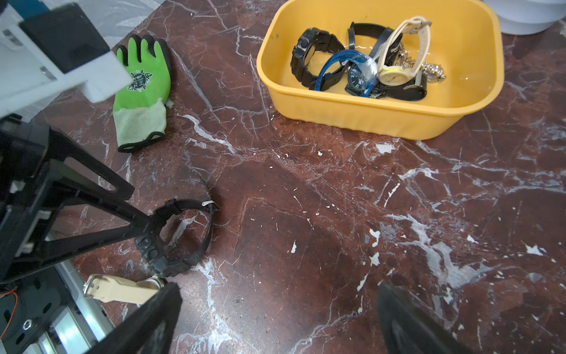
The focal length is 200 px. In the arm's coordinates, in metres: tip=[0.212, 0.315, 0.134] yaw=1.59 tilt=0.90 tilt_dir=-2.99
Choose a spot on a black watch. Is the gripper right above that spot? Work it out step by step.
Black watch: pixel (183, 239)
Going straight down, the gripper lands at: (297, 283)
Gap right in the image ≈ -0.137 m
Gap up in the image ≈ 0.044 m
Image right, in the arm's axes = (cos(yaw), sin(yaw)) = (cos(1.59), sin(1.59)) = (-0.019, 1.000)
Image up, in the arm's axes = (-sin(yaw), cos(yaw)) = (-1.000, -0.019)
Move = gap right × image right + gap up × image up = -0.137 × (-0.019, 1.000) + 0.044 × (-1.000, -0.019) = (-0.041, -0.138) m
New position = tip + move = (0.212, 0.315) + (-0.041, -0.138) = (0.171, 0.177) m
Length of the move = √((-0.041)² + (-0.138)²) = 0.144 m
Lined up (within 0.02 m)? 0.144 ≥ 0.02, so no
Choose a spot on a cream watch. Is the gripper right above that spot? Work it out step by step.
Cream watch: pixel (122, 288)
Going straight down, the gripper lands at: (297, 283)
Gap right in the image ≈ -0.176 m
Gap up in the image ≈ -0.005 m
Image right, in the arm's axes = (cos(yaw), sin(yaw)) = (cos(1.59), sin(1.59)) = (-0.019, 1.000)
Image up, in the arm's axes = (-sin(yaw), cos(yaw)) = (-1.000, -0.019)
Move = gap right × image right + gap up × image up = -0.176 × (-0.019, 1.000) + (-0.005) × (-1.000, -0.019) = (0.008, -0.176) m
New position = tip + move = (0.212, 0.315) + (0.008, -0.176) = (0.220, 0.139) m
Length of the move = √(0.008² + (-0.176)²) = 0.176 m
Lined up (within 0.02 m)? 0.176 ≥ 0.02, so no
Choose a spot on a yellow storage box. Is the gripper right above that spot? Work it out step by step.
Yellow storage box: pixel (367, 118)
Going straight down, the gripper lands at: (297, 283)
Gap right in the image ≈ 0.086 m
Gap up in the image ≈ 0.155 m
Image right, in the arm's axes = (cos(yaw), sin(yaw)) = (cos(1.59), sin(1.59)) = (-0.019, 1.000)
Image up, in the arm's axes = (-sin(yaw), cos(yaw)) = (-1.000, -0.019)
Move = gap right × image right + gap up × image up = 0.086 × (-0.019, 1.000) + 0.155 × (-1.000, -0.019) = (-0.157, 0.083) m
New position = tip + move = (0.212, 0.315) + (-0.157, 0.083) = (0.055, 0.398) m
Length of the move = √((-0.157)² + 0.083²) = 0.178 m
Lined up (within 0.02 m)? 0.178 ≥ 0.02, so no
